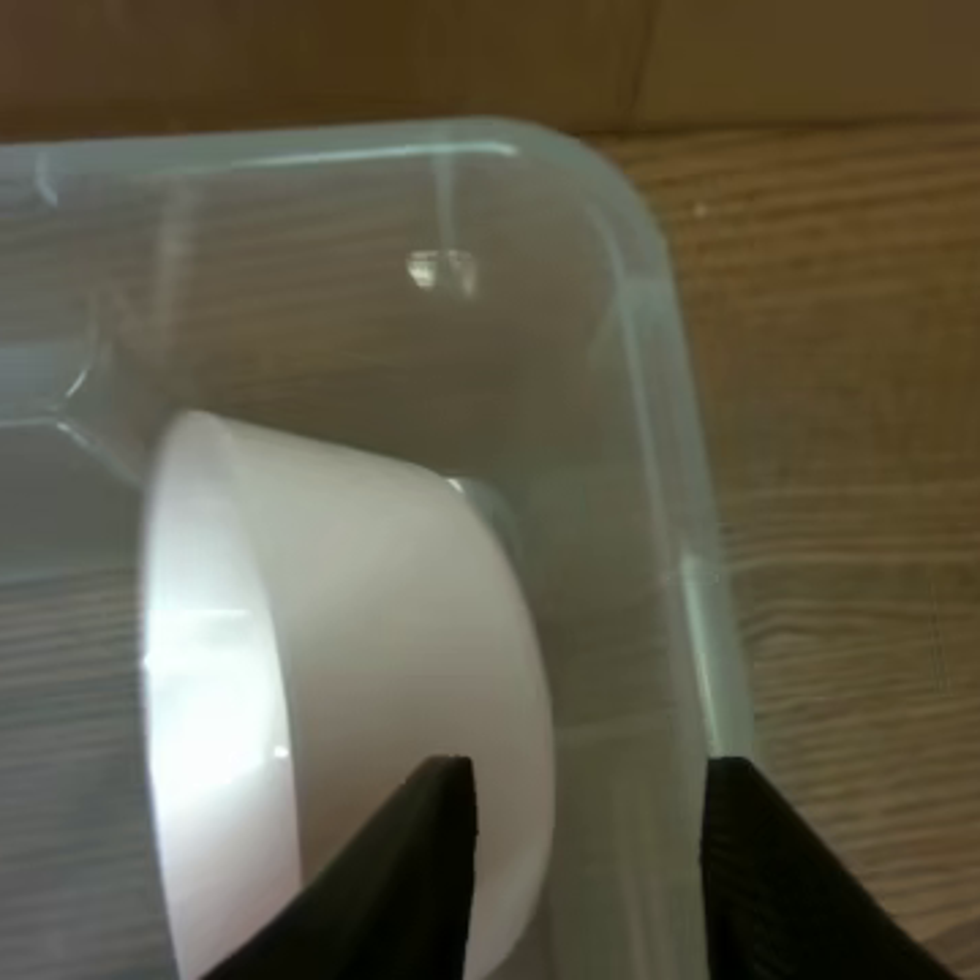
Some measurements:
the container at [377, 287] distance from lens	15.7 cm
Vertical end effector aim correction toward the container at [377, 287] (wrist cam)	up
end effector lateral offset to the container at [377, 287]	left by 3.5 cm
